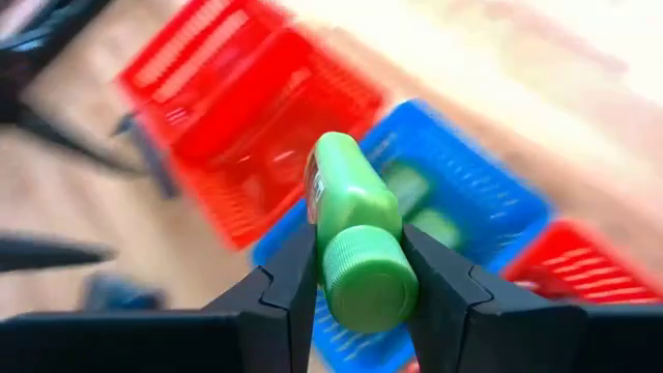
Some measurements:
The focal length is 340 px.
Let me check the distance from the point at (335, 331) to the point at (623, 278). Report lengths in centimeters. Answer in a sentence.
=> It comes to 16.2 centimetres.
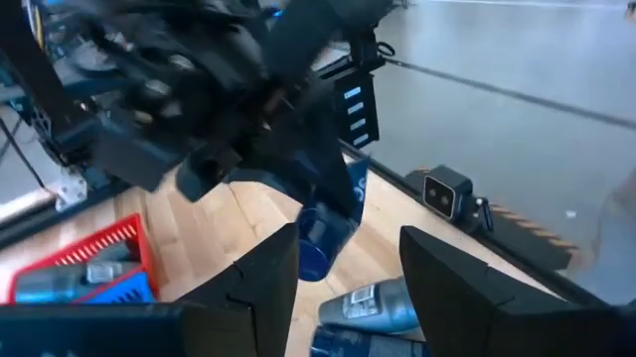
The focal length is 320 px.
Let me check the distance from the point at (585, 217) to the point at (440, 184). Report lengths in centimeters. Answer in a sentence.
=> It comes to 142.8 centimetres.
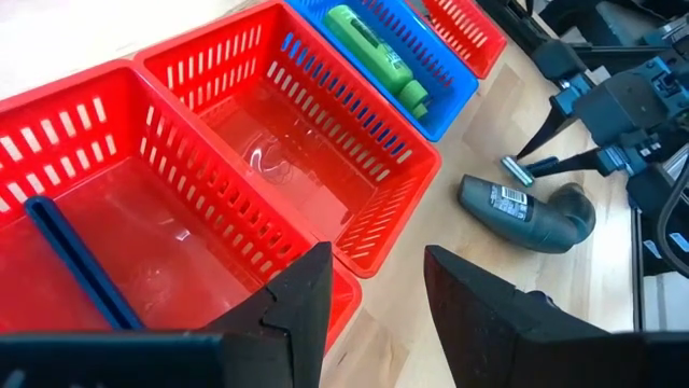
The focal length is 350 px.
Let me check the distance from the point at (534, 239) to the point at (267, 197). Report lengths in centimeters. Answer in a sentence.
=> It comes to 25.1 centimetres.
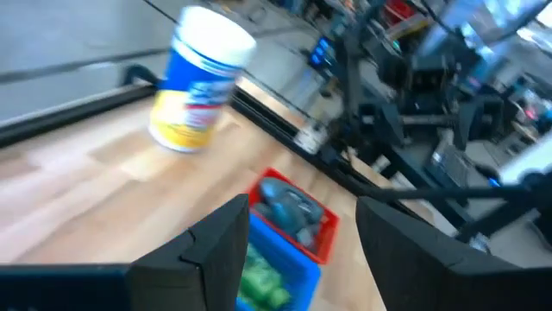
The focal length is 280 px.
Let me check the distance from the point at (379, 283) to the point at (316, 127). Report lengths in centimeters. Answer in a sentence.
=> It comes to 62.9 centimetres.
